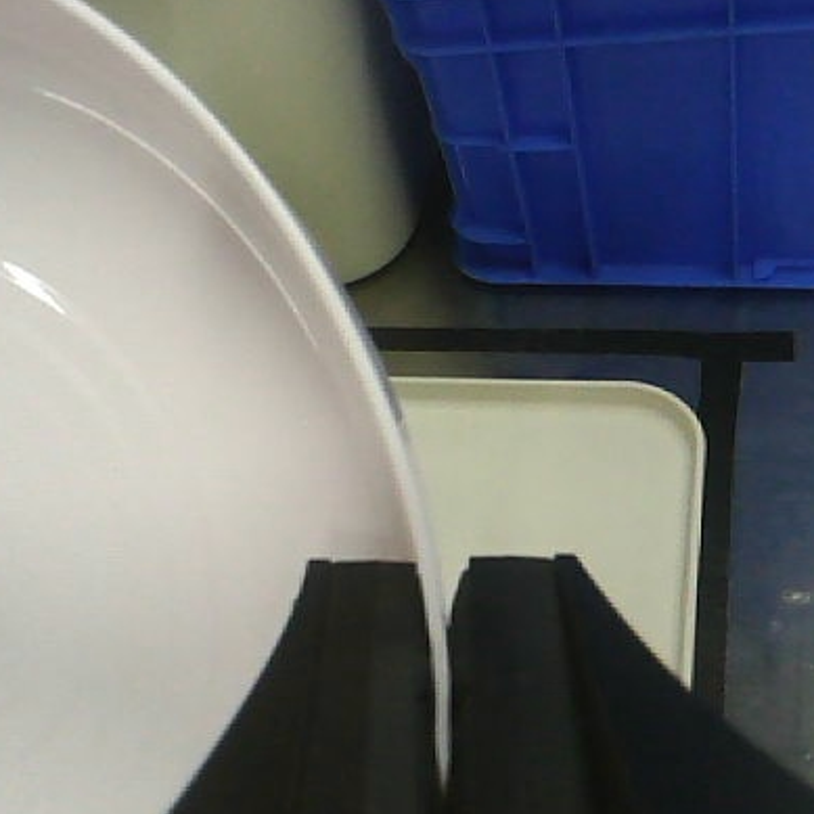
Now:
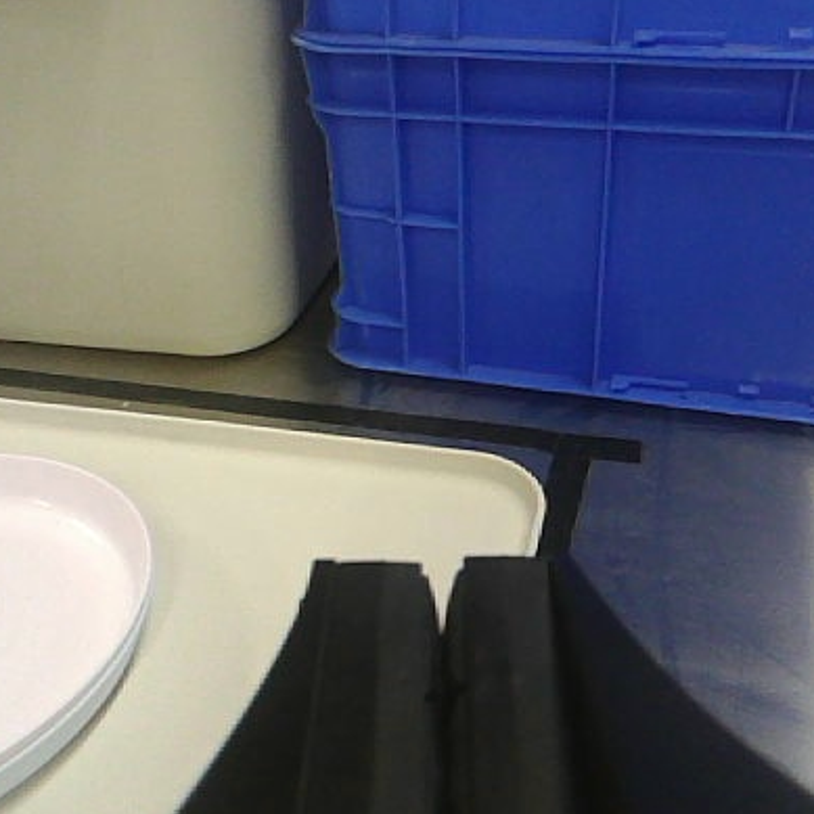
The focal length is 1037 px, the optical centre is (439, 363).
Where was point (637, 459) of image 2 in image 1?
[790, 355]
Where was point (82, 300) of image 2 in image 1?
hidden
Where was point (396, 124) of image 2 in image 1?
[494, 57]
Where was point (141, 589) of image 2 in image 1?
hidden
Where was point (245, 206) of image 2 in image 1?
[350, 148]
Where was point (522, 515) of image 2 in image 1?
[679, 443]
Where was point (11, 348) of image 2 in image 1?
hidden
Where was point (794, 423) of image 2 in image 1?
out of view
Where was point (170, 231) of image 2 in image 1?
[282, 186]
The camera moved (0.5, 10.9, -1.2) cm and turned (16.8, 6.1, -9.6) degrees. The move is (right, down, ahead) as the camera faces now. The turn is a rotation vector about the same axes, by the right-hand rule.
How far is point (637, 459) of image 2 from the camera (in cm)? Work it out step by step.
In image 1: (790, 355)
Lens distortion: small
Without the rotation = (790, 355) rotated by (-16.8, -6.1, 9.6) degrees = (655, 714)
Disparity in y = 714 - 459 = 255 px
Pixels from centre = 714 - 363 = 351 px
Depth = (focal length * move down - pixels from centre * move ahead) / disparity = (1037 * 10.9 - 351 * (-1.2)) / 255 = (11303.3 - (-421.2)) / 255 = 11724.5 / 255 = 46.0 cm
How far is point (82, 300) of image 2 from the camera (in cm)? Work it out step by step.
In image 1: hidden, so can't triangulate
Estimated depth ~ 53.4 cm
